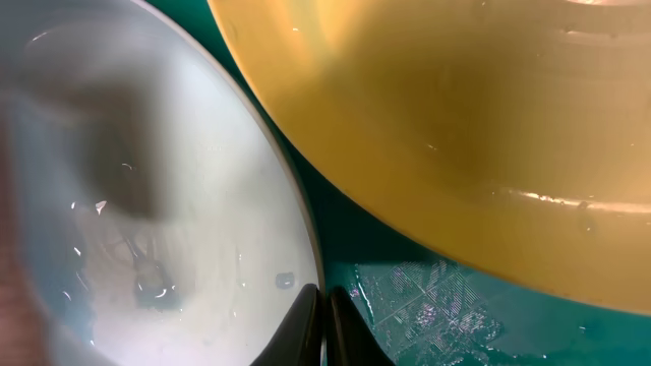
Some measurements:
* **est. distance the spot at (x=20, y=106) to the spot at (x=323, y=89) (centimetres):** 13.2
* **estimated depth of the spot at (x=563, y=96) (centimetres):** 7.6
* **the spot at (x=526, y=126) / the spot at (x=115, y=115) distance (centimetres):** 13.4
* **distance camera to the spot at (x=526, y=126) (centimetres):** 8.0
